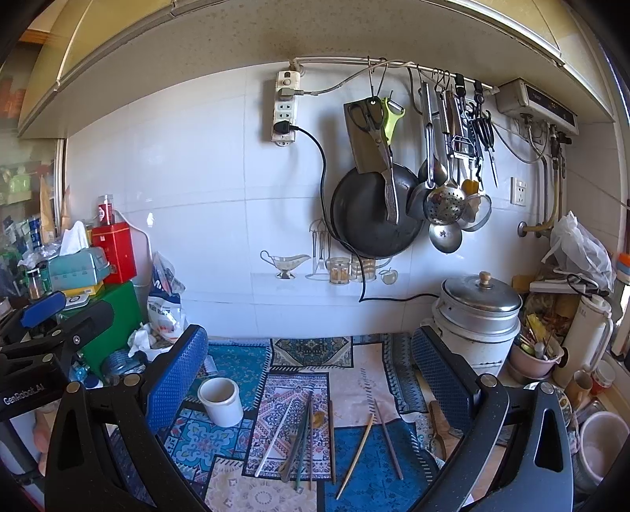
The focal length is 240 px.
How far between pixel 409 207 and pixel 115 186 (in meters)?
0.894

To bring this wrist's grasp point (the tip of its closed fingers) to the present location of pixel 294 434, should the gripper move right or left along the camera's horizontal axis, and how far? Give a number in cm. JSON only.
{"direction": "left", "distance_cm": 3.0}

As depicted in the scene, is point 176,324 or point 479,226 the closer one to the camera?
point 479,226

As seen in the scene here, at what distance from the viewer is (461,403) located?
0.063 meters

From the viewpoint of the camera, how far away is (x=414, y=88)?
18.83 inches

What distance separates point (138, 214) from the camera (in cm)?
62.6

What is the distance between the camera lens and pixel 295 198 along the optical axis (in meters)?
0.595

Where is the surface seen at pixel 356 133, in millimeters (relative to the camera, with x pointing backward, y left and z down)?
(-479, -106, -281)

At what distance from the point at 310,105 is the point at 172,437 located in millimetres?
858

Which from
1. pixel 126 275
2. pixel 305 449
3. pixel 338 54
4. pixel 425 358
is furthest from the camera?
pixel 126 275

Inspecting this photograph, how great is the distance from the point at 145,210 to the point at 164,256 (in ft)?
0.525

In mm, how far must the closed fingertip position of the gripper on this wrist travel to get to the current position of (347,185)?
442

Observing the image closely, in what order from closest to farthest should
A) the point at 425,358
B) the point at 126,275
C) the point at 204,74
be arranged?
1. the point at 425,358
2. the point at 204,74
3. the point at 126,275

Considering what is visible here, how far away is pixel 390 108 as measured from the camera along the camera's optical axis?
44.4 centimetres

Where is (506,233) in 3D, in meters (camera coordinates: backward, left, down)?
(-0.576, -0.628, -0.084)

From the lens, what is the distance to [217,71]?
0.486 metres

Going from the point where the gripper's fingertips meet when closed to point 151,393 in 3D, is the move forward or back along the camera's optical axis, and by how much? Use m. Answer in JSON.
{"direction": "back", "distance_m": 0.068}

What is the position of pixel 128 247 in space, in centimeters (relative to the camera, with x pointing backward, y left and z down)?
(-63.8, 58.6, -4.3)

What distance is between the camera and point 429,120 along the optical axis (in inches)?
16.81

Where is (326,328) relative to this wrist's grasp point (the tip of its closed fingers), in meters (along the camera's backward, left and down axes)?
(-0.564, -0.052, 0.162)

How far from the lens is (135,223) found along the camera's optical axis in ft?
2.087

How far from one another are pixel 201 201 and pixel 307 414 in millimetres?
605

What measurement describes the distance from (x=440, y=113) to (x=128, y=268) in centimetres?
98.8

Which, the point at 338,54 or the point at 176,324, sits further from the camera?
the point at 176,324

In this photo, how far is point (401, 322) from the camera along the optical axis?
675mm

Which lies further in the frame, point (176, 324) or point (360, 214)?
point (176, 324)

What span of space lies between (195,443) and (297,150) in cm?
72.8
